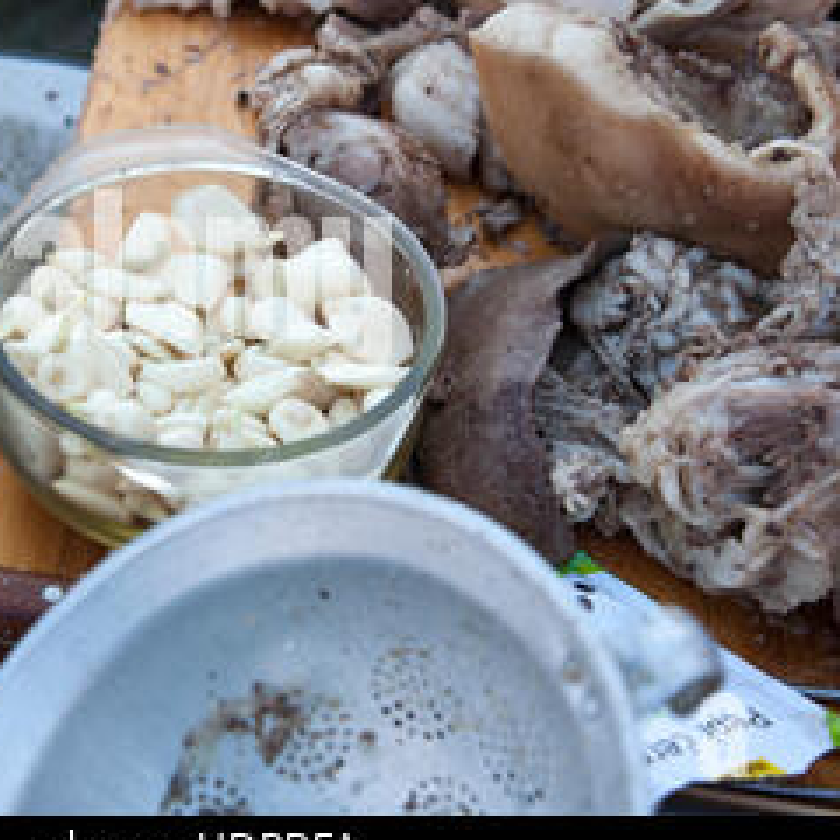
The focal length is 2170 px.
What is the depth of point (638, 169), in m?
0.718
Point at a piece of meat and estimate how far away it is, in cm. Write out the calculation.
Position in the image: (498, 400)
Opposite edges: (491, 516), (509, 267)
Size in pixels = sqrt((509 - 491)^2 + (516 - 267)^2) = 250 px
Real size: about 8.0 cm
Distance = focal length * real size / size in pixels = 2170 * 8.0 / 250 = 69.4 cm
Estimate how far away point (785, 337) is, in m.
0.701
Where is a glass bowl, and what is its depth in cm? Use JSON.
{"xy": [103, 229], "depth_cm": 74.1}
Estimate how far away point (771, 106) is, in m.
0.753
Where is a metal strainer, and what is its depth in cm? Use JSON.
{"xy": [323, 677], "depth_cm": 60.2}
